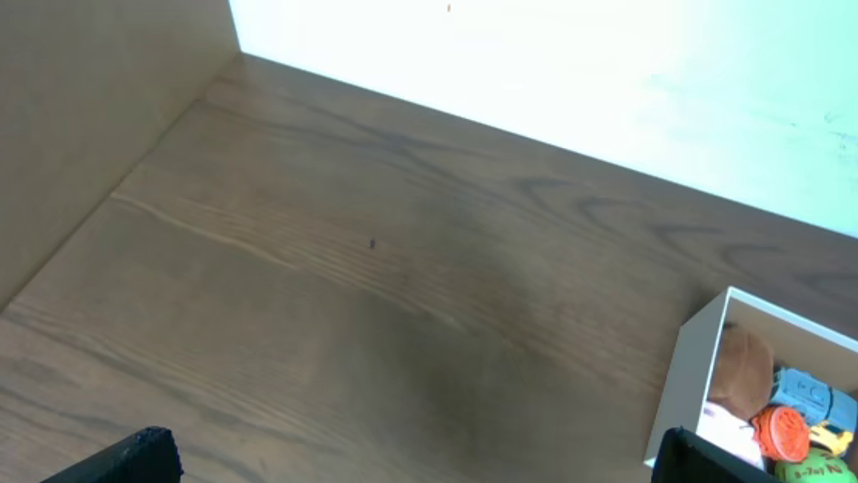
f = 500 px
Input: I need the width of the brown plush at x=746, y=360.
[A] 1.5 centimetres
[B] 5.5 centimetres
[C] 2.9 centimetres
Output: B
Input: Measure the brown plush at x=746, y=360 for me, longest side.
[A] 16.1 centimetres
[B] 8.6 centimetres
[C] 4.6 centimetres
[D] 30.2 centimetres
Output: B
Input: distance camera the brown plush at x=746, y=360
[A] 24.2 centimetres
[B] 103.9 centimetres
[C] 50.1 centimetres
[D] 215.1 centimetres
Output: C
